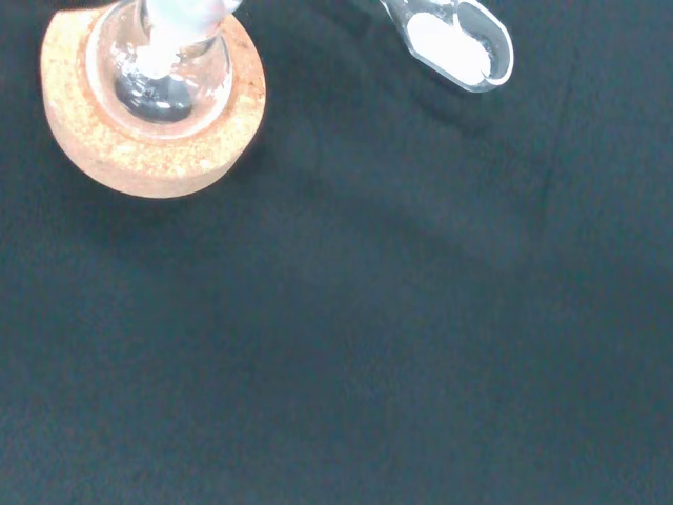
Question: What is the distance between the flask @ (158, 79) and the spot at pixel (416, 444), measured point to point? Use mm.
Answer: Roughly 181 mm.

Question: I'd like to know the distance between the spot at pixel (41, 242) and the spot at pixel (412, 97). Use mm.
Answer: Roughly 178 mm.

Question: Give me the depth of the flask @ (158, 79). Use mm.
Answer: Roughly 223 mm.

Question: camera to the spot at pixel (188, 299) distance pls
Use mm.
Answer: Roughly 253 mm.

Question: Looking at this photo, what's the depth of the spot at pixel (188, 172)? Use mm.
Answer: Roughly 233 mm.

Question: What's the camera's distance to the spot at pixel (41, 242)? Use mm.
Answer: Roughly 236 mm.

